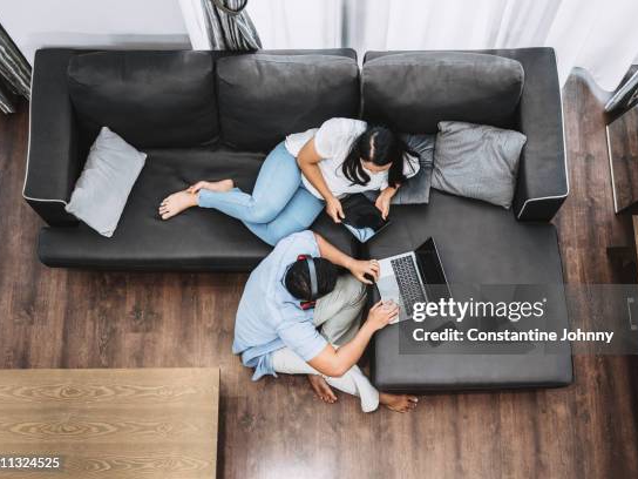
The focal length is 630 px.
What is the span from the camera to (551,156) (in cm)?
248

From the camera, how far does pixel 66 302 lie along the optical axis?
9.64ft

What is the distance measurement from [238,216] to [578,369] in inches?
65.5

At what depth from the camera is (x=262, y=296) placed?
2.33 m

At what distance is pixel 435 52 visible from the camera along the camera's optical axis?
2.50m

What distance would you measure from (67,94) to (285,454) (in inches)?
68.9

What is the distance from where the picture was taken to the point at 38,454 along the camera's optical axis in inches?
90.3

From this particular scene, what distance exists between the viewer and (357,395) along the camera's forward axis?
2686 millimetres

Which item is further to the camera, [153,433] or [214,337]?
[214,337]

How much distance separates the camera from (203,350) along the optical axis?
287cm

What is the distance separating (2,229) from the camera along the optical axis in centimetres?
302

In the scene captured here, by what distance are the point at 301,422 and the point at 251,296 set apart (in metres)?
0.70

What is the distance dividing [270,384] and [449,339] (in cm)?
84

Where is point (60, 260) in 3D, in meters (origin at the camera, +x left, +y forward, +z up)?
(1.05, 2.58, -0.08)

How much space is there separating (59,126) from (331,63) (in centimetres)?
112

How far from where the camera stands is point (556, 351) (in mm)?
2431

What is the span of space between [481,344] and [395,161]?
2.60 feet

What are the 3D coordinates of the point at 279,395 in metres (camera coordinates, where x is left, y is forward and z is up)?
(0.17, 2.80, -0.69)

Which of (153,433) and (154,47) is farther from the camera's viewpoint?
(154,47)

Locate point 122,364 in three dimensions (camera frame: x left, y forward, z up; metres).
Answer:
(0.88, 2.86, -0.56)
